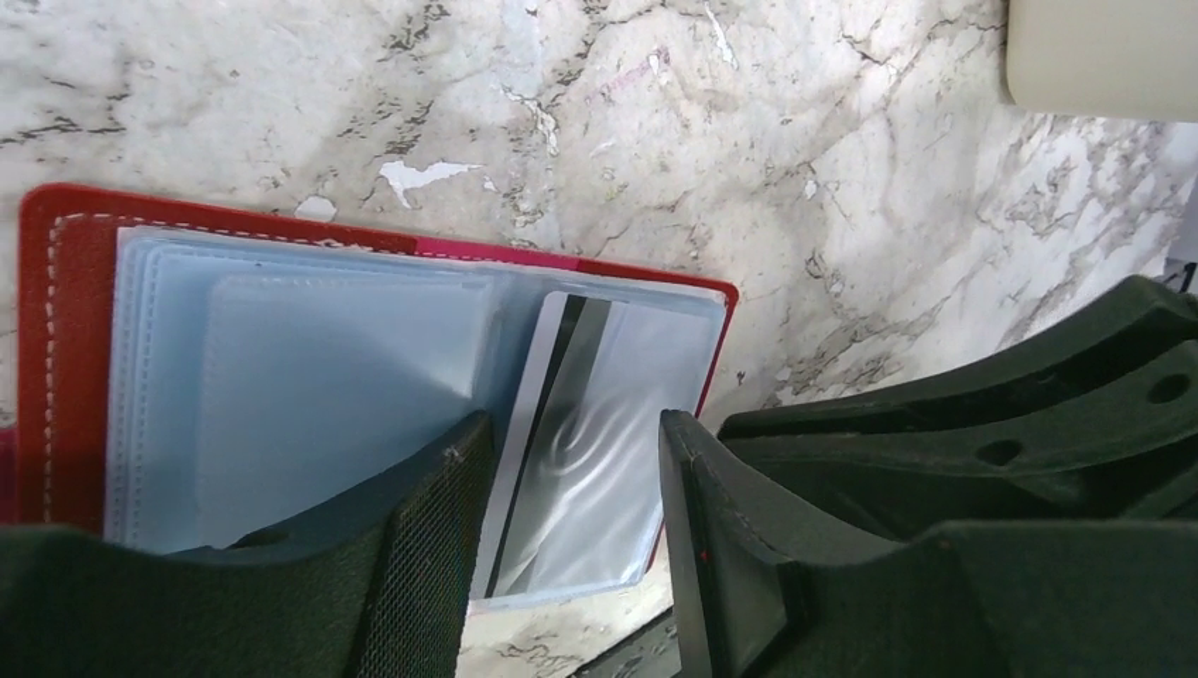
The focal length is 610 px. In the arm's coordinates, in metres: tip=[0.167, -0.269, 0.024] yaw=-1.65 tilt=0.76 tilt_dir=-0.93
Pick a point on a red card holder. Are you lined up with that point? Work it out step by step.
Red card holder: at (72, 215)
Where the gripper would land if lowered vertically: (558, 410)
Error right in the picture: about -0.082 m
Error up in the picture: about 0.057 m
Picture right, in the arm's axes = (cos(yaw), sin(yaw)) = (cos(-1.65), sin(-1.65)) = (-0.079, -0.997)
Picture up, in the arm's axes = (-sin(yaw), cos(yaw)) = (0.997, -0.079)
Move = error right * picture right + error up * picture up = -0.082 * (-0.079, -0.997) + 0.057 * (0.997, -0.079) = (0.063, 0.077) m
Target = tip + move = (0.167, -0.269) + (0.063, 0.077) = (0.230, -0.192) m
Length of the move = sqrt(0.063^2 + 0.077^2) = 0.099 m
Lined up (within 0.02 m)? 0.099 >= 0.02, so no
